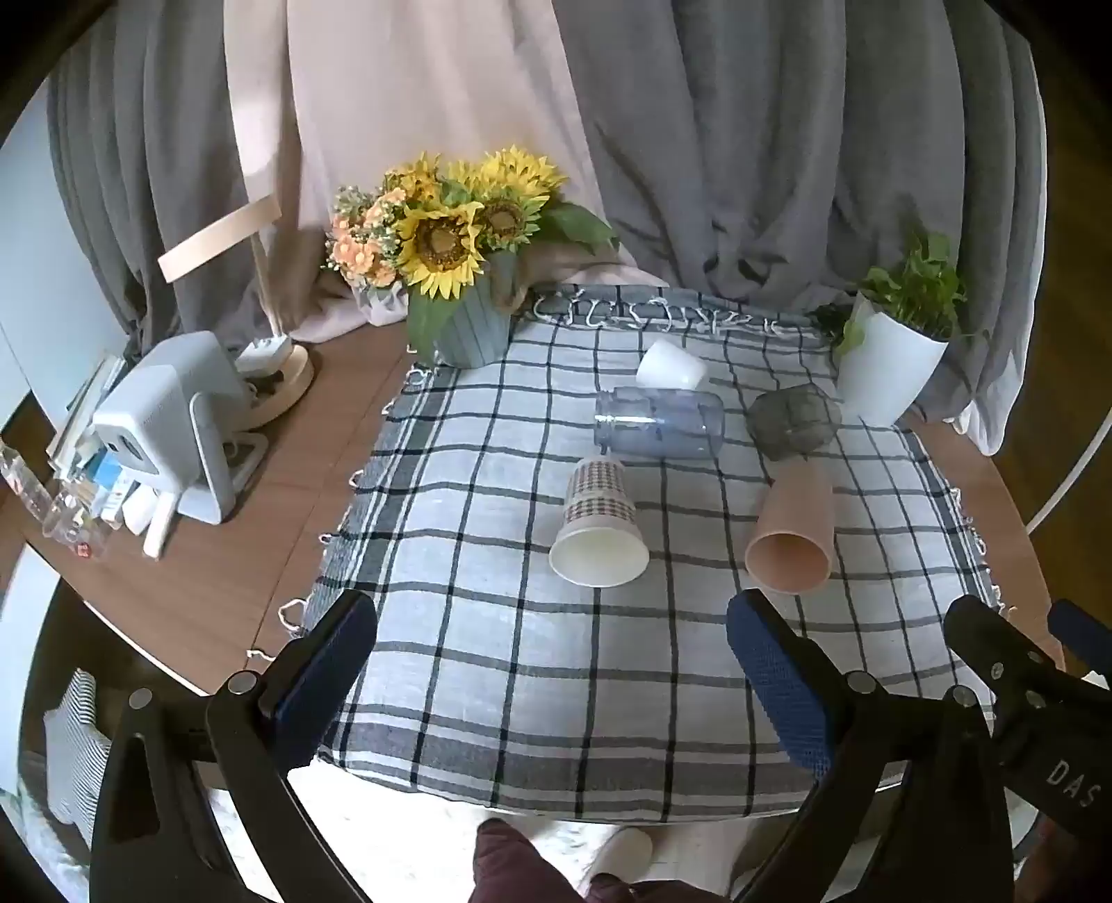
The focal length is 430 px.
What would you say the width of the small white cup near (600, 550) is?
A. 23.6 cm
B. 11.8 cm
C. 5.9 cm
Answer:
C.
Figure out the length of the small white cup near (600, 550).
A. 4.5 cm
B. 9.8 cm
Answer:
B.
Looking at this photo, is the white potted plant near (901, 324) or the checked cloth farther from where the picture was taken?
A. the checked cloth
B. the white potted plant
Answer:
B.
